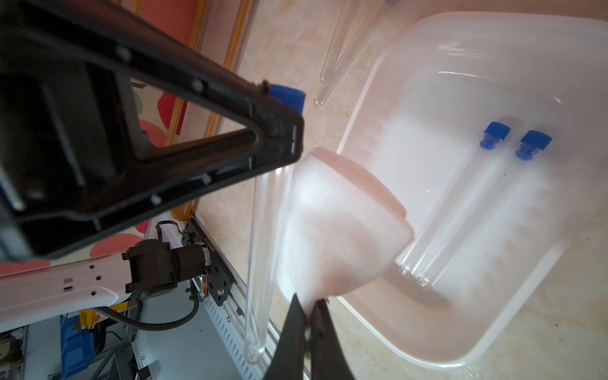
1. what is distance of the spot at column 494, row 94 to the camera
19.2 cm
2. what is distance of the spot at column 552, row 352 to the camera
16.9 cm
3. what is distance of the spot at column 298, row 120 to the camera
6.6 cm
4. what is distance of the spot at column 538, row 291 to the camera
17.4 cm
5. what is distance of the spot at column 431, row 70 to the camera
22.2 cm
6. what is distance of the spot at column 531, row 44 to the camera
16.1 cm
